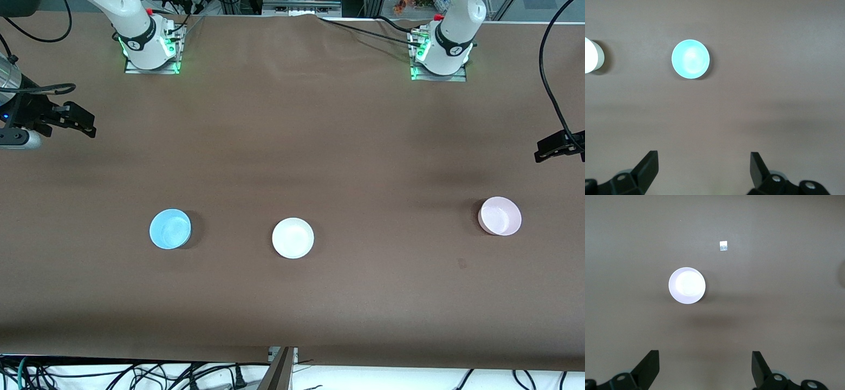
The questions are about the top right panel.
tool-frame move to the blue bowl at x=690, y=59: left 6.9 centimeters, up 14.7 centimeters, forward 37.8 centimeters
